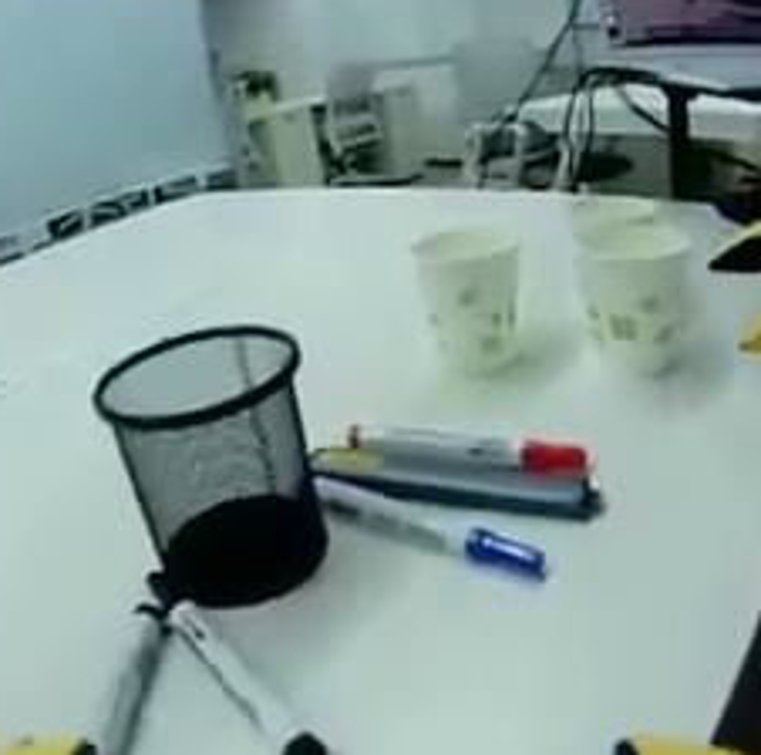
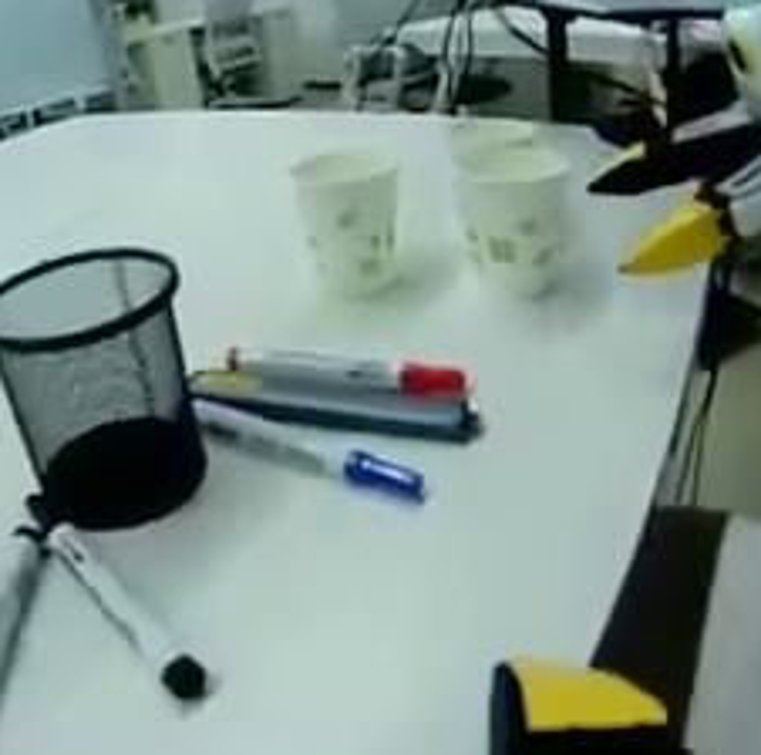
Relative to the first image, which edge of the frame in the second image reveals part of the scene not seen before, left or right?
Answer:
Right
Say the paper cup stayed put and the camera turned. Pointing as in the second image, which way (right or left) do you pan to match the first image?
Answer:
Left
